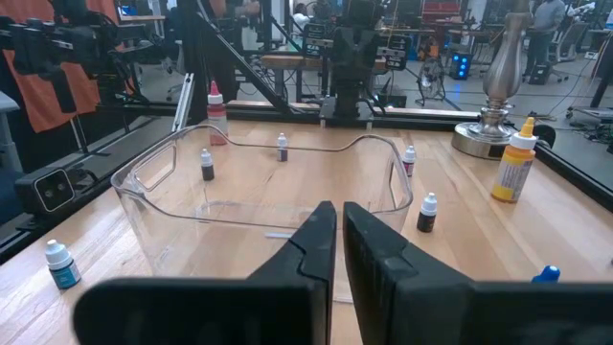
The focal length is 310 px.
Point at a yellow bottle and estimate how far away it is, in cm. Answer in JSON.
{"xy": [518, 157], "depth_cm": 40.8}
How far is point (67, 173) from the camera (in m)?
0.400
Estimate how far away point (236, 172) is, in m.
0.501
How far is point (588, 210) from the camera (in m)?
0.415
